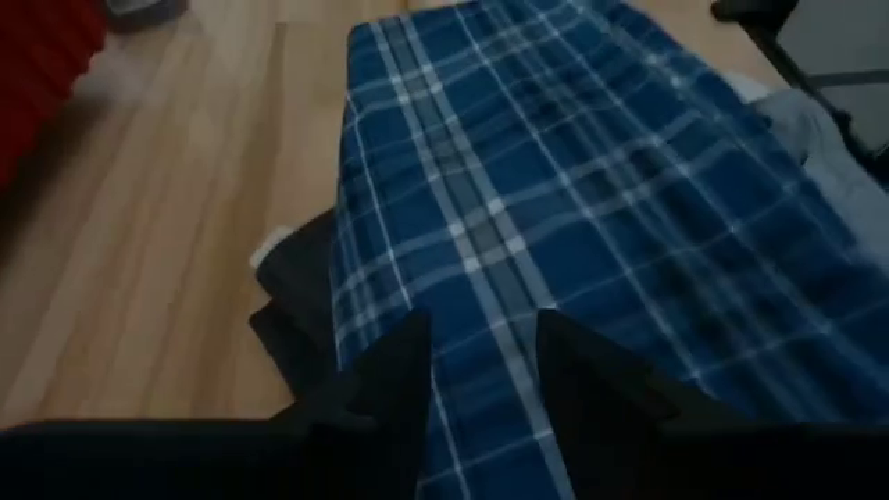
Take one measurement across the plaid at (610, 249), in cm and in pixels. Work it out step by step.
Real span ≈ 18.5 cm
Opposite edges: (334, 249), (854, 249)
Span in the image = 854 − 334 = 520 px
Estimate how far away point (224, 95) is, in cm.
42.0
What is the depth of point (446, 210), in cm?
18.9
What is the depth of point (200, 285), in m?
0.306
